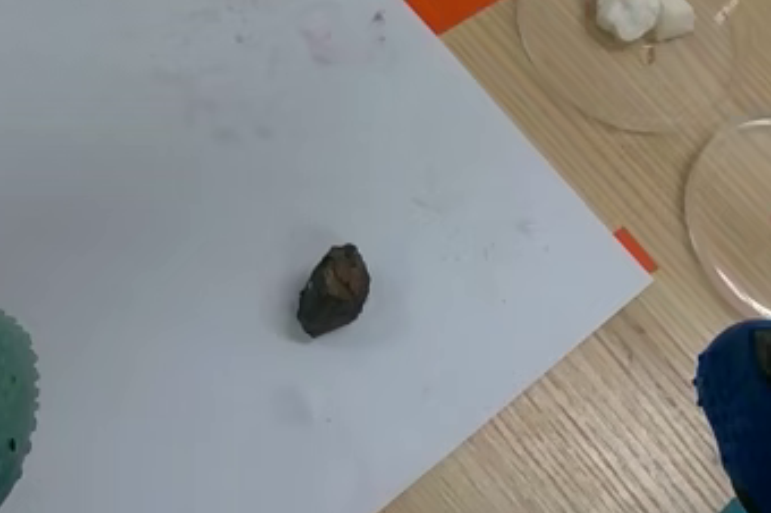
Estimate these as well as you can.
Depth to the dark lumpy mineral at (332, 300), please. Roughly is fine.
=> 0.26 metres
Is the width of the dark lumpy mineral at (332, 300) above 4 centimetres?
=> no
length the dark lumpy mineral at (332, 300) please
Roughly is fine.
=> 0.03 metres
